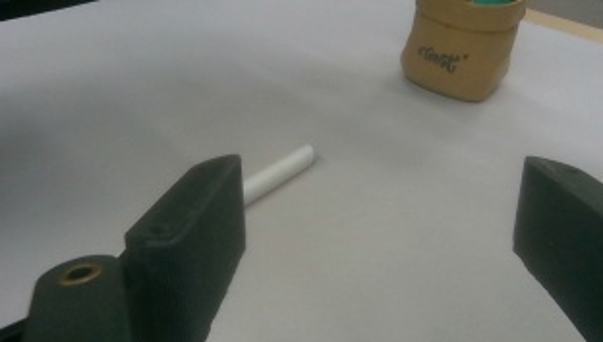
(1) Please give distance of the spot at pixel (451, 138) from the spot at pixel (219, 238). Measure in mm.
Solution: About 232 millimetres, straight-line.
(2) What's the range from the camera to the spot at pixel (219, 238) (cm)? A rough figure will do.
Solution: I'd estimate 8 centimetres.
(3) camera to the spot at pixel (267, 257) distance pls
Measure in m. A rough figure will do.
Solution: 0.22 metres, roughly.
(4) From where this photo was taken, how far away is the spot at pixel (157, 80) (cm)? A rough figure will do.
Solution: Around 36 centimetres.
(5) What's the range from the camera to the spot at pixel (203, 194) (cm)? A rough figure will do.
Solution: Depth: 8 centimetres.
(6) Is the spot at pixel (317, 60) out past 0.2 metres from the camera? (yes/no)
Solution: yes
